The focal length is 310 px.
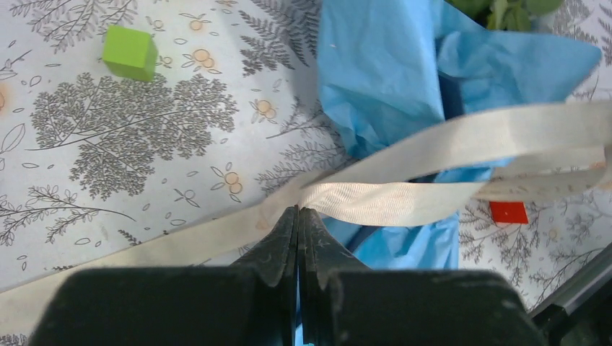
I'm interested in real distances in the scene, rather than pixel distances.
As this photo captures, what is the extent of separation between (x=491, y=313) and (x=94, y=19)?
0.922 feet

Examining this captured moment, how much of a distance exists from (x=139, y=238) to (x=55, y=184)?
0.208ft

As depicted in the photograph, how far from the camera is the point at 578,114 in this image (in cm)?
16.1

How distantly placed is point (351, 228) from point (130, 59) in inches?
6.91

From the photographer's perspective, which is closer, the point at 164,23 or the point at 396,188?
the point at 396,188

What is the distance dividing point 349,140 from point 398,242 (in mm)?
82

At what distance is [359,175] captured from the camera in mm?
171

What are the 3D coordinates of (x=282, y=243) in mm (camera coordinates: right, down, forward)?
(-8, 21, 96)

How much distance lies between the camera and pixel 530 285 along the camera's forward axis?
28.3cm

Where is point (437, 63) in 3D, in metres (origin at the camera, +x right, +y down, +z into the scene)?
(0.086, -0.075, 0.204)

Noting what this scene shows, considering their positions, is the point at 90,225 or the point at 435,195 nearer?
the point at 435,195

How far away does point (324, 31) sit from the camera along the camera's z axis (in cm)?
18.3

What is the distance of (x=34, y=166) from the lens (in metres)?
0.199

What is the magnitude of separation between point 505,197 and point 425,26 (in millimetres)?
132

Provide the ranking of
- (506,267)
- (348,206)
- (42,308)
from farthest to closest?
(506,267) > (42,308) > (348,206)

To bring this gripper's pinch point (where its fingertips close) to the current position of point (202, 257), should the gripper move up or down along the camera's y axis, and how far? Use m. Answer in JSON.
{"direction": "down", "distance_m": 0.039}

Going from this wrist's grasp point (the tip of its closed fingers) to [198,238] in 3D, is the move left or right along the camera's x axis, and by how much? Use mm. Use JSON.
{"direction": "left", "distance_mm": 75}

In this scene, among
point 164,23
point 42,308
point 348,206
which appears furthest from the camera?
point 164,23

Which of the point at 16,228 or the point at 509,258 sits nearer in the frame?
the point at 16,228

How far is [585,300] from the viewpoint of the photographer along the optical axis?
11.66 inches

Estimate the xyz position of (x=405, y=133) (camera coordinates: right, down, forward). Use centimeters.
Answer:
(6.2, -2.7, 19.4)

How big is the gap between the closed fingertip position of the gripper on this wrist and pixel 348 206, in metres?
0.023

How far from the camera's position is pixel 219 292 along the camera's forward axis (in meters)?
0.032

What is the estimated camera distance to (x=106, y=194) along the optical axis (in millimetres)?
207

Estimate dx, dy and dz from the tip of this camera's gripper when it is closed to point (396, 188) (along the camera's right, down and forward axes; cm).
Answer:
(4.6, -1.3, 0.5)

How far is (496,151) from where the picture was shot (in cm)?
15.5

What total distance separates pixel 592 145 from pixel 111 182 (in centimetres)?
28.6
